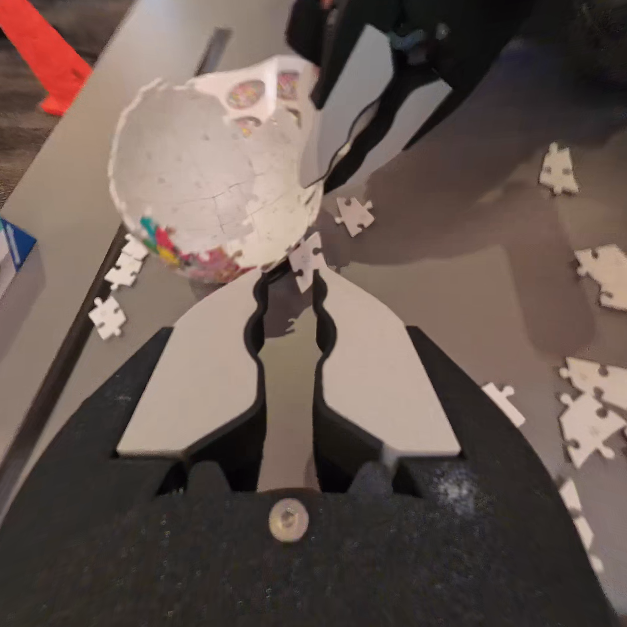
What's the distance from my viewpoint to the grey table @ column 429, row 286?
=> around 0.243m
Which is farther away in this picture, the half-built puzzle ball @ column 209, row 178 or the surface at column 144, row 172?
=> the half-built puzzle ball @ column 209, row 178
Let me know the depth of the orange cone @ column 30, row 32.
=> around 1.144m
Does the surface at column 392, row 138 lie beyond 0.1m of the camera? (yes/no)
=> yes
